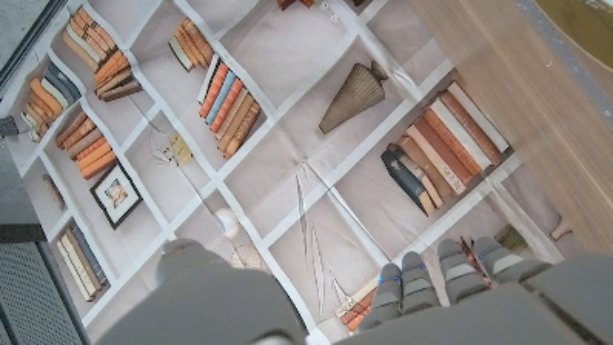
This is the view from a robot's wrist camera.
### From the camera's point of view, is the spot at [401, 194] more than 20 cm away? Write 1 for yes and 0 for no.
1

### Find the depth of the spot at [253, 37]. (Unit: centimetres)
68.5 cm

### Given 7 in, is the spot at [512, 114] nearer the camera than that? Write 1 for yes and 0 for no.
0

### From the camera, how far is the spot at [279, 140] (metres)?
0.635 m

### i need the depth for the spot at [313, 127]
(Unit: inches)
24.0 in

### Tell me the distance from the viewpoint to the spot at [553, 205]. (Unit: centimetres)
43.2 cm

